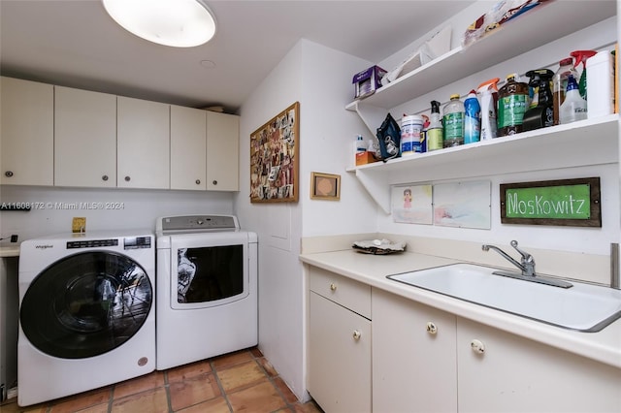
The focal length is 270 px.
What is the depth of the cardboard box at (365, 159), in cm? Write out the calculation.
Edges: (355, 164), (377, 160)
Physical size ~ 14.1 cm
Size in the image = sqrt((377 - 355)**2 + (164 - 160)**2) = 22 px
Distance from the camera = focal length * physical size / size in the image = 270 * 14.1 / 22 = 173.0 cm
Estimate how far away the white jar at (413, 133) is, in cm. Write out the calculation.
Edges: (411, 115), (411, 154)
Physical size ~ 20.4 cm
Size in the image = 154 - 115 = 39 px
Distance from the camera = focal length * physical size / size in the image = 270 * 20.4 / 39 = 141.2 cm
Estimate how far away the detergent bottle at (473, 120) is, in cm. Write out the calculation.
Edges: (472, 90), (472, 143)
Physical size ~ 22.5 cm
Size in the image = 143 - 90 = 53 px
Distance from the camera = focal length * physical size / size in the image = 270 * 22.5 / 53 = 114.6 cm
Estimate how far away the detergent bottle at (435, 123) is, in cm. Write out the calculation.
Edges: (433, 100), (435, 150)
Physical size ~ 24.7 cm
Size in the image = sqrt((435 - 433)**2 + (150 - 100)**2) = 50 px
Distance from the camera = focal length * physical size / size in the image = 270 * 24.7 / 50 = 133.4 cm
